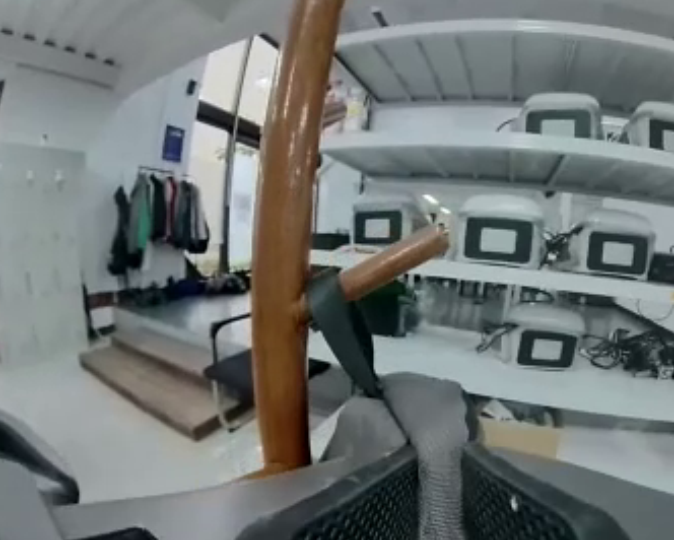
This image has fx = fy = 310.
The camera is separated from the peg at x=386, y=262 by 0.159 m.
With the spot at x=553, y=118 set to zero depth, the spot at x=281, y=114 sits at -0.661 m.
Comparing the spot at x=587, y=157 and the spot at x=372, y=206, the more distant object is the spot at x=372, y=206.
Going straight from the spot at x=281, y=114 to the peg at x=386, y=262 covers 0.099 m.
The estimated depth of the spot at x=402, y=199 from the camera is 1.193 m.
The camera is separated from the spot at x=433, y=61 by 1.107 m.
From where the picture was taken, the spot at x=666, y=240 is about 1.012 m away.
